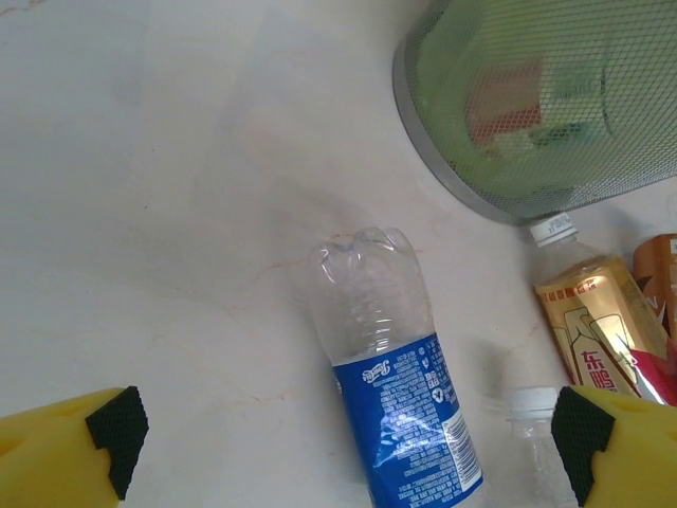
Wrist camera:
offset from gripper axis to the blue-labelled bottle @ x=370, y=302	Right by 0.5 in; down by 1.5 in
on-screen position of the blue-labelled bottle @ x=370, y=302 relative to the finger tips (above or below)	Above
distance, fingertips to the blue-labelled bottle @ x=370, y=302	4.5 in
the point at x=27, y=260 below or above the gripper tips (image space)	Above
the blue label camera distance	7.7 in
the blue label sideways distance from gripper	Right by 1.4 in
